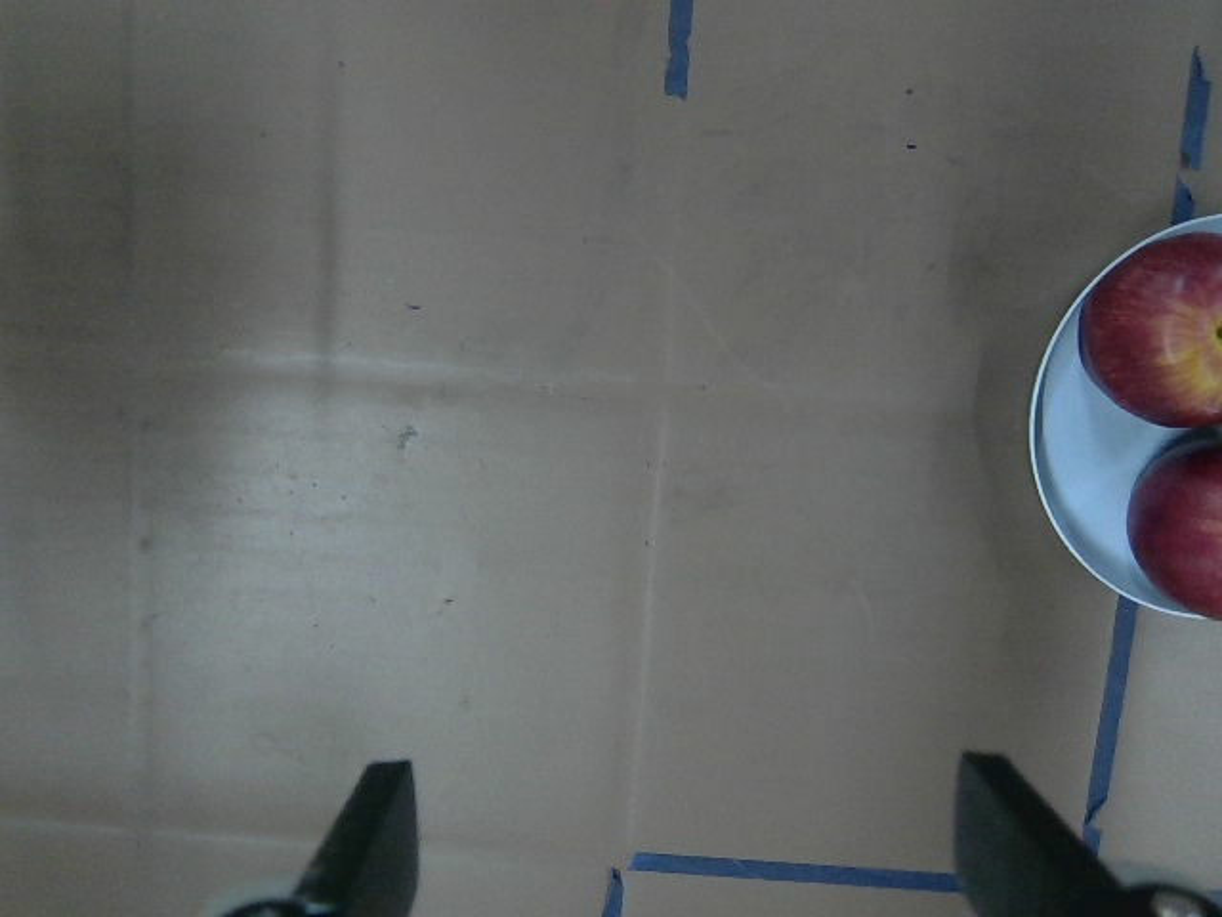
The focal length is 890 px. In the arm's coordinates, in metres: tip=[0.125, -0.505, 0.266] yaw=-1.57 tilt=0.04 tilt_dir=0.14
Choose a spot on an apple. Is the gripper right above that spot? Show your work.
Apple: at (1152, 316)
Where the gripper would land: (648, 546)
Gap right in the image ~ 0.197 m
Gap up in the image ~ 0.098 m
Image right, in the arm's axes = (cos(yaw), sin(yaw)) = (cos(-1.57), sin(-1.57)) = (0.001, -1.000)
Image up, in the arm's axes = (-sin(yaw), cos(yaw)) = (1.000, 0.001)
Move = gap right * image right + gap up * image up = 0.197 * (0.001, -1.000) + 0.098 * (1.000, 0.001) = (0.098, -0.197) m
Goal = tip + move = (0.125, -0.505) + (0.098, -0.197) = (0.223, -0.702) m
Length of the move = sqrt(0.098**2 + (-0.197)**2) = 0.220 m
Lined up (within 0.02 m)? 0.220 >= 0.02, so no
